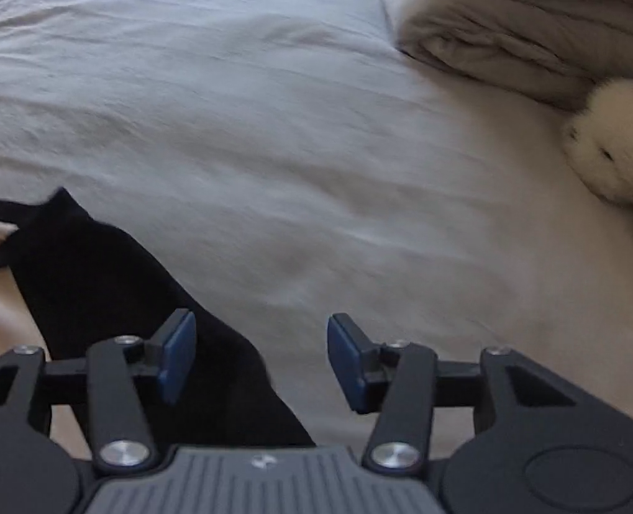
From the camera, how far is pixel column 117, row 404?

0.068 m

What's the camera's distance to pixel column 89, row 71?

0.329 m

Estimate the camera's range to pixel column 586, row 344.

0.271 m

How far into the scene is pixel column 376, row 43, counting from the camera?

0.468 m

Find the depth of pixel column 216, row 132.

0.312 m

